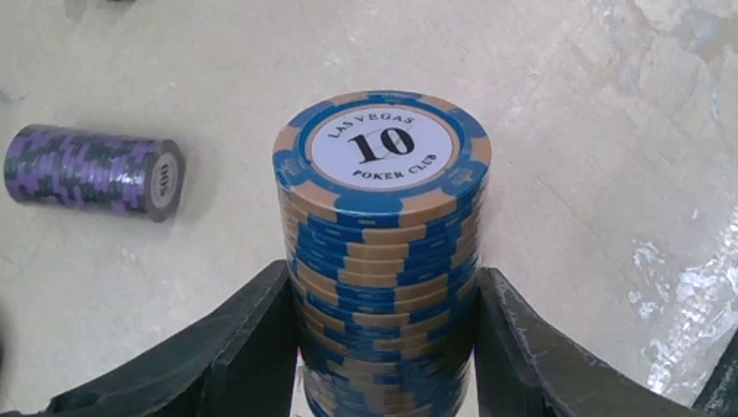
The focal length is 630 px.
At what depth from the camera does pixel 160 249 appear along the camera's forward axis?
0.321 meters

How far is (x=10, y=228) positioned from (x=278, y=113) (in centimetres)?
14.7

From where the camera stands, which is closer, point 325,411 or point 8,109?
point 325,411

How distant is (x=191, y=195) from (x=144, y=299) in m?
0.055

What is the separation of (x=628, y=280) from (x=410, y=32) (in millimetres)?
162

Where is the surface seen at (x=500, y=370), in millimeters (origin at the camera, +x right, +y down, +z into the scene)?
(22, 27, 107)

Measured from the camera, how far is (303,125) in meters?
0.120

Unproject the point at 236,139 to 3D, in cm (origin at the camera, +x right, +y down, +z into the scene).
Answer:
(-6.6, -3.5, 32.4)

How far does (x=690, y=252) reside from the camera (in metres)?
0.287

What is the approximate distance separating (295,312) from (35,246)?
0.813ft

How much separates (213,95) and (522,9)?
0.165 m

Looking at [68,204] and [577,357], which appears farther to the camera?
[68,204]

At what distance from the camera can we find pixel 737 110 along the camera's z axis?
11.52 inches

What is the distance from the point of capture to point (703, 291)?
28.4cm

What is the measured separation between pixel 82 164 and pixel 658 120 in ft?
0.884

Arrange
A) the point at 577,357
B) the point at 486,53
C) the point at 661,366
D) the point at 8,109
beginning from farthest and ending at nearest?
the point at 8,109 > the point at 486,53 > the point at 661,366 > the point at 577,357

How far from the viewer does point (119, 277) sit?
322mm

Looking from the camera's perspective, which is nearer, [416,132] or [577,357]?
[577,357]

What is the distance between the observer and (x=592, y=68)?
30.5 centimetres

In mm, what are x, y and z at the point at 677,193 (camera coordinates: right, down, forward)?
(148, -7, 291)

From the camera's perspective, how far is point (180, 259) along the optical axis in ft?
1.046

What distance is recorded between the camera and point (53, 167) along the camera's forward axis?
0.956 ft

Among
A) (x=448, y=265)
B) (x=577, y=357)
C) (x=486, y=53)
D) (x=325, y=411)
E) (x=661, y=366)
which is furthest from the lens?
(x=486, y=53)
